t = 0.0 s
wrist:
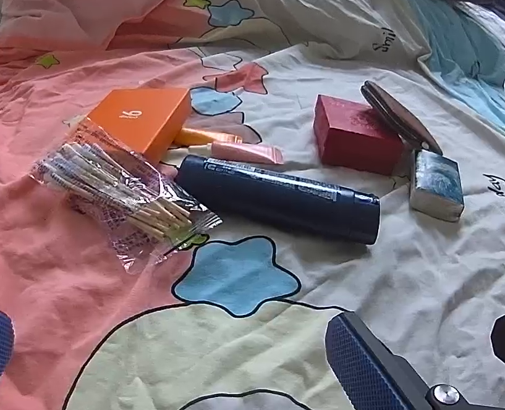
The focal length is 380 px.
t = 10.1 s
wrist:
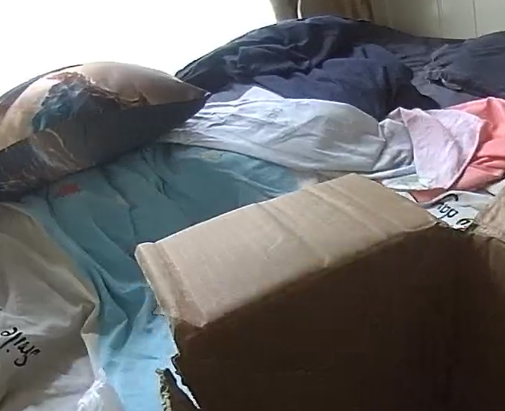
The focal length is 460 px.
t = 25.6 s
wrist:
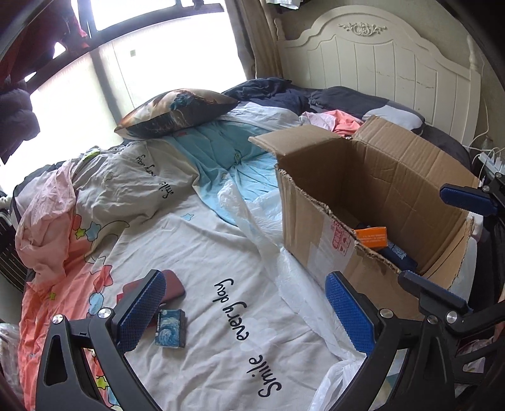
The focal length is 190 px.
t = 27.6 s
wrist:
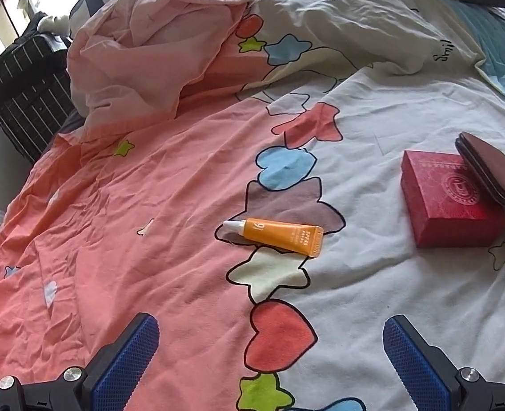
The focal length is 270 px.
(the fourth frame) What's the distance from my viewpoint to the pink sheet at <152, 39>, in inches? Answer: 13.0
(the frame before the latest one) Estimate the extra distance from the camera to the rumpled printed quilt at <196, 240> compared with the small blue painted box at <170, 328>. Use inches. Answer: 6.0
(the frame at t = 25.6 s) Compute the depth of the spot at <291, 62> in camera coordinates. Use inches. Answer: 45.0
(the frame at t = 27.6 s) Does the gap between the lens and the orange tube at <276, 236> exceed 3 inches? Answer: yes
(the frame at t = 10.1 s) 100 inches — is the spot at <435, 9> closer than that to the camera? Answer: yes
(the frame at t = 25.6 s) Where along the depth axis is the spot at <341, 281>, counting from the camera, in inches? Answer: 3.6
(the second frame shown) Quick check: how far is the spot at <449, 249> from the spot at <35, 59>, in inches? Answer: 49.8
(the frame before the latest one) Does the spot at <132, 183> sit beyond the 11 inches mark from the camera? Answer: yes
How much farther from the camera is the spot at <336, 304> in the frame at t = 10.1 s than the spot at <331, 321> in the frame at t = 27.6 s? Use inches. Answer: 2.2
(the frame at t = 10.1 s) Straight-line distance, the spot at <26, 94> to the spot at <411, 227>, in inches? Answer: 20.5
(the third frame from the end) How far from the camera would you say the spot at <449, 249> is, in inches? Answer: 8.8
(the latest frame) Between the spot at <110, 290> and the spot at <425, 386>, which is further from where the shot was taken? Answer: spot at <110, 290>
